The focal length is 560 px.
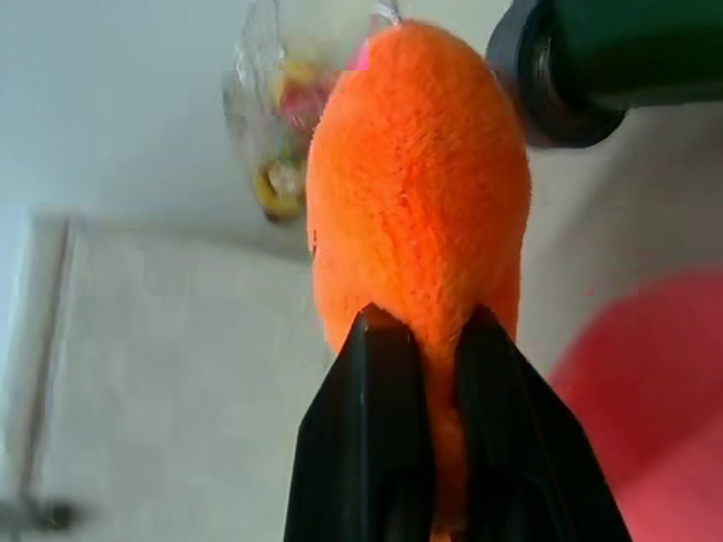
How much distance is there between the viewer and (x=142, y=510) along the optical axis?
33.5 cm

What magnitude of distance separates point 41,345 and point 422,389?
285 millimetres

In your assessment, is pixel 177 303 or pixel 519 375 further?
pixel 177 303

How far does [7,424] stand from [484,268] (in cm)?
29.6

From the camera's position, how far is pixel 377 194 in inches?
3.24

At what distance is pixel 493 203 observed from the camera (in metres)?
0.083

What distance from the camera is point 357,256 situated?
0.084 m

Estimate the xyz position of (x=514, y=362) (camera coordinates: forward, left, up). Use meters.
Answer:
(0.072, -0.020, -0.012)

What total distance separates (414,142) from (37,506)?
12.31 inches

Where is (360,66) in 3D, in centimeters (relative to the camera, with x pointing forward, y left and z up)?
(9.3, 0.0, 3.4)

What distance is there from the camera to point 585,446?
0.066 meters

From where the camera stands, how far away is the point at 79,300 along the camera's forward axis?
308 millimetres

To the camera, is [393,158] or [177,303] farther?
[177,303]

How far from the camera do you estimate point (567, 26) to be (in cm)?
12.6

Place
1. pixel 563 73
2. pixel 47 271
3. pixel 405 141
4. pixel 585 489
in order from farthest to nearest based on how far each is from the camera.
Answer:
pixel 47 271 → pixel 563 73 → pixel 405 141 → pixel 585 489

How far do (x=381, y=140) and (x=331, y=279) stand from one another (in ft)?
0.078

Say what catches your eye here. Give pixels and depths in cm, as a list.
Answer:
- small bright orange plush toy (419, 189): 8.0 cm

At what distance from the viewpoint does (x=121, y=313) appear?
316 mm
